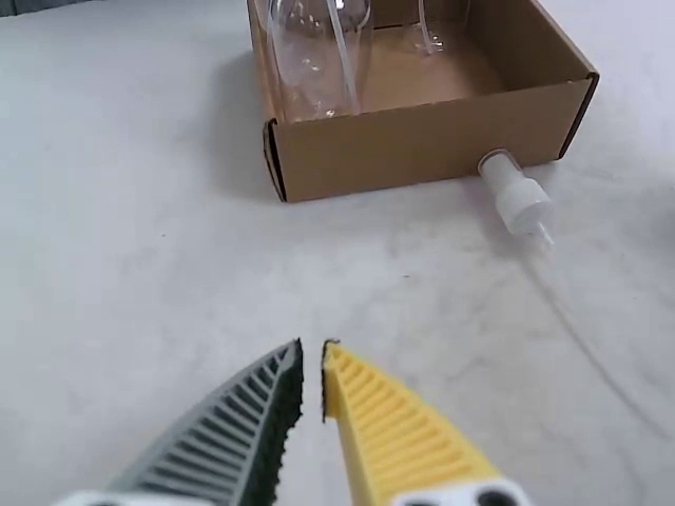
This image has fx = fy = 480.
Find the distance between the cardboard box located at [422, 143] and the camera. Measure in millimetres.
236 millimetres.
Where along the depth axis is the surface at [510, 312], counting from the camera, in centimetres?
20.8 centimetres.
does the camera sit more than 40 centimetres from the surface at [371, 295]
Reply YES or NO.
NO.
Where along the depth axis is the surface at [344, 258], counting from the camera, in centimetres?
23.0 centimetres.
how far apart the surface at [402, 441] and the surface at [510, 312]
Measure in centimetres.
12.9 centimetres.
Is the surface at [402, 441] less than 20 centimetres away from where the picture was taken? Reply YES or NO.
YES.
